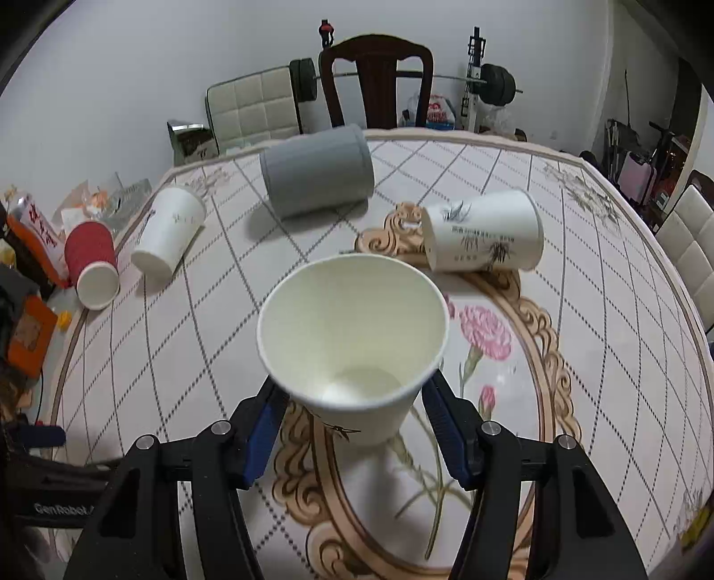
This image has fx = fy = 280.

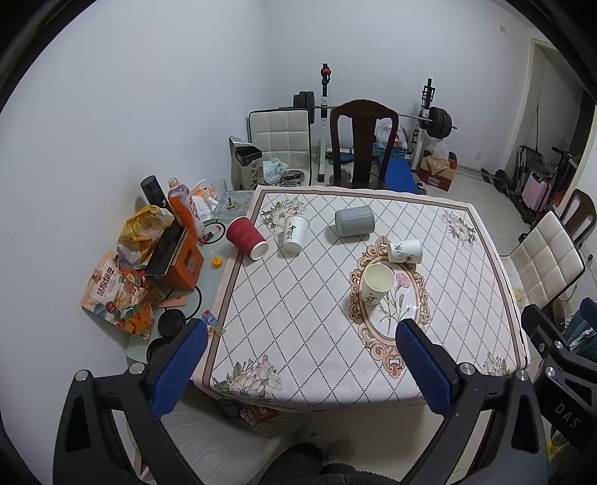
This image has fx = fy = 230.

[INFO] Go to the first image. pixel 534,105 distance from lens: 146.3cm
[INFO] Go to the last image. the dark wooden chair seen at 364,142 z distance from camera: 119.4cm
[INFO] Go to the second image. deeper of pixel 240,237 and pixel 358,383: pixel 240,237
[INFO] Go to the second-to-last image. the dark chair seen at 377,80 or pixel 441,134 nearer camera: pixel 441,134
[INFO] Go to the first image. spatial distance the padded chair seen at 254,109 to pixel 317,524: 125.3cm
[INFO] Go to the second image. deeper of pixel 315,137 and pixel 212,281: pixel 315,137
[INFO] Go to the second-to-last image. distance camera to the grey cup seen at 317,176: 21.1cm
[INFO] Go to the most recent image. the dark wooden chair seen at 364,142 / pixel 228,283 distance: 110.7cm
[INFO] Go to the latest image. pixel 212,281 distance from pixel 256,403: 33.7cm
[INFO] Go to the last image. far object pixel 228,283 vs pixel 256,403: pixel 228,283
